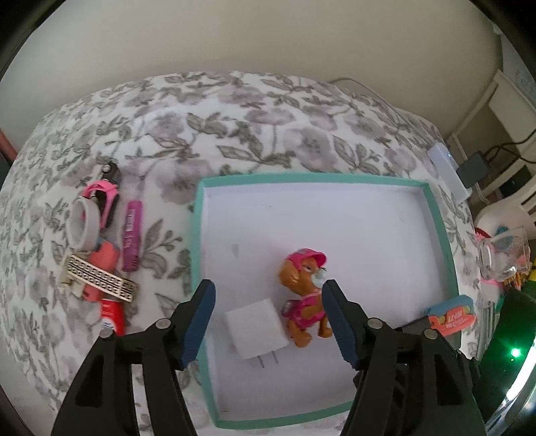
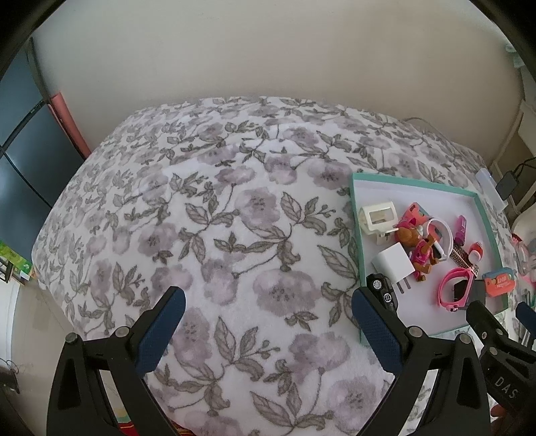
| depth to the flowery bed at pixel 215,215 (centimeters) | 29.8 |
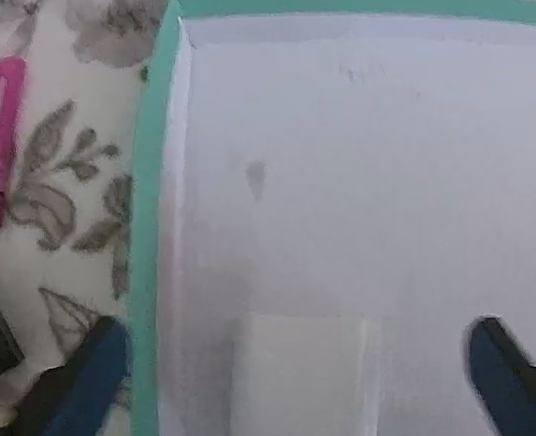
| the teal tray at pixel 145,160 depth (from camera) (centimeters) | 14.3 |
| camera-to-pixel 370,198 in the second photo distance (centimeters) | 28.2 |
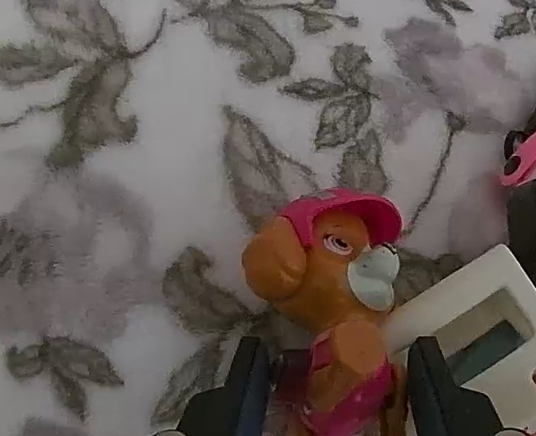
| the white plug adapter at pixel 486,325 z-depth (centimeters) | 11.6 |
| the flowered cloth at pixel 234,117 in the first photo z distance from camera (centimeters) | 26.2 |
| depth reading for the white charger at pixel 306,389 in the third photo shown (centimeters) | 12.1 |
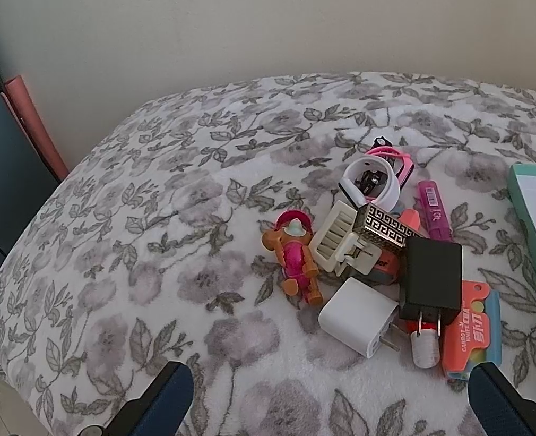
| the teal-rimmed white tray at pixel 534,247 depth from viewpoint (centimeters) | 19.7 |
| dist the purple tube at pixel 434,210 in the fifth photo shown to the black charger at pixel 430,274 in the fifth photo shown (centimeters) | 10.3 |
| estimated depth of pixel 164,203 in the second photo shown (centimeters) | 32.2 |
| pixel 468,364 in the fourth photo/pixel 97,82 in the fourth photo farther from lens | pixel 97,82 in the fourth photo |
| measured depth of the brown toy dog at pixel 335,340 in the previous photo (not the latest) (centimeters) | 10.2 |
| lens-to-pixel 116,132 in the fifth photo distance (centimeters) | 74.2 |
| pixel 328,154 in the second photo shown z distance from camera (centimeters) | 34.2 |
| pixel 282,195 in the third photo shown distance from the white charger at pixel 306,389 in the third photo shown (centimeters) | 7.0 |
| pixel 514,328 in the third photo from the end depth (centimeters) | 14.7 |
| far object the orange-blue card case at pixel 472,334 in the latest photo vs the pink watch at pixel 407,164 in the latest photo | pink watch |
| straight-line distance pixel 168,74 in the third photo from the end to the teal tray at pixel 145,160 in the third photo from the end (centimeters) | 3.5 |
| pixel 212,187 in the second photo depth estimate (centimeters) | 32.6 |
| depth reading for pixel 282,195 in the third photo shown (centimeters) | 16.5 |
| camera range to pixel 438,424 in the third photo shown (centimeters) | 14.0 |
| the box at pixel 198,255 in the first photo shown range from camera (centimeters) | 16.6 |
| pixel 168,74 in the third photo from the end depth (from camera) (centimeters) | 15.7 |
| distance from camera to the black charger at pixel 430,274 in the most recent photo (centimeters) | 18.3 |
